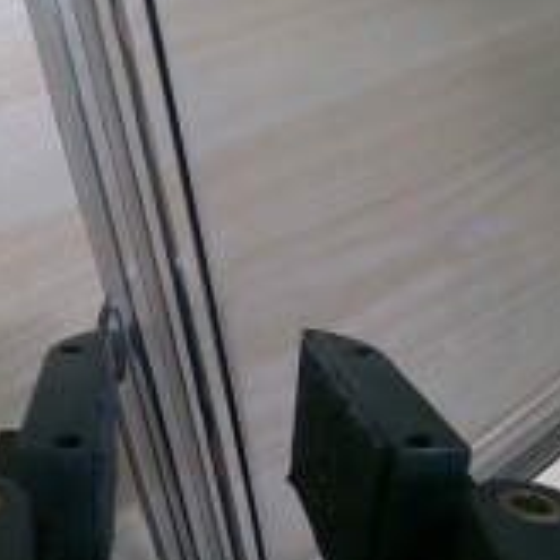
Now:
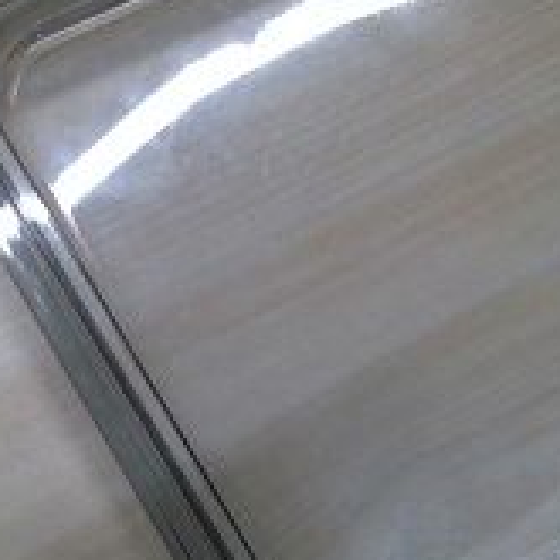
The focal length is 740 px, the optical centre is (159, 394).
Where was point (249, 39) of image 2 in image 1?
out of view
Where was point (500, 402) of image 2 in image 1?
[329, 207]
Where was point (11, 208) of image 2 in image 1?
out of view
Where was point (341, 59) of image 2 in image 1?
out of view
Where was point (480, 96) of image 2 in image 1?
out of view
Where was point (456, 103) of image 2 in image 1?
out of view
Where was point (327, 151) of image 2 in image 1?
out of view
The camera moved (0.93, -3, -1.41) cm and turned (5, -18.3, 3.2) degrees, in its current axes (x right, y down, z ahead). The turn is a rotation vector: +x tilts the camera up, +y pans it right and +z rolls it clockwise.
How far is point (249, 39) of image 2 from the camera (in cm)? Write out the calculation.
Match in image 1: out of view, so can't triangulate
Estimated depth ≈ 15.7 cm
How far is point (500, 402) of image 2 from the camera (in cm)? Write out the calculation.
Match in image 1: (329, 207)
Lens distortion: small
Without the rotation = (329, 207) rotated by (-5, 18.3, -3.2) degrees = (590, 237)
Disparity in y = 237 − 402 = -165 px
Pixels from centre = 237 − 394 = -157 px
Depth = (focal length × move down − pixels from centre × move ahead) ÷ disparity = (740 × (-3) − (-157) × (-1.41)) ÷ (-165) = (-2220 − 221.37) ÷ (-165) = -2441.37 ÷ (-165) = 14.8 cm
